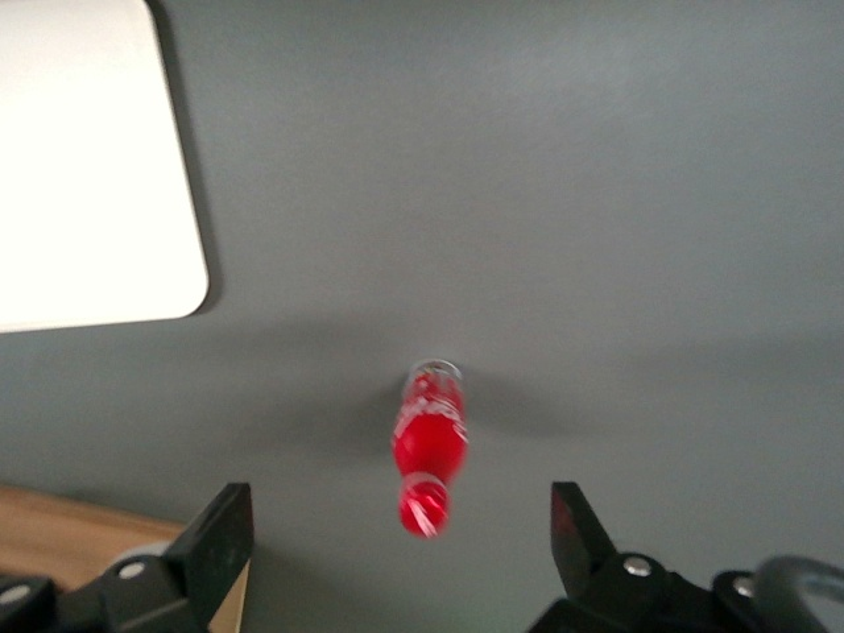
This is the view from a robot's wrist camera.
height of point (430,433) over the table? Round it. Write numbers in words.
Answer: Twelve centimetres
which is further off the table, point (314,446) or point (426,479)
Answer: Point (426,479)
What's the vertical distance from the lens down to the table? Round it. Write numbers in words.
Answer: Forty-one centimetres
